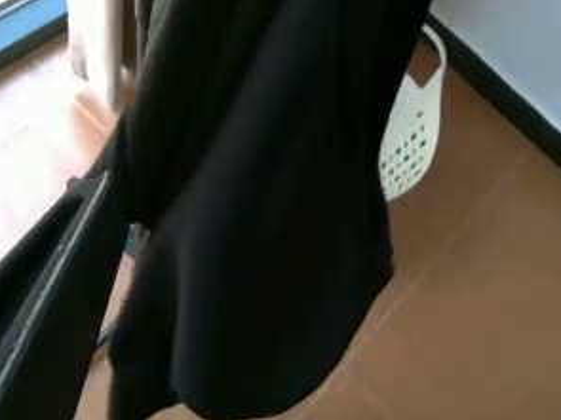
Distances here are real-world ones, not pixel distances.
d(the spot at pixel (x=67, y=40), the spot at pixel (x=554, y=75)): 1.10 metres
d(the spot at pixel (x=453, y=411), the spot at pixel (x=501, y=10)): 0.90 metres
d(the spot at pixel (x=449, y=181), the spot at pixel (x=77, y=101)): 0.85 metres
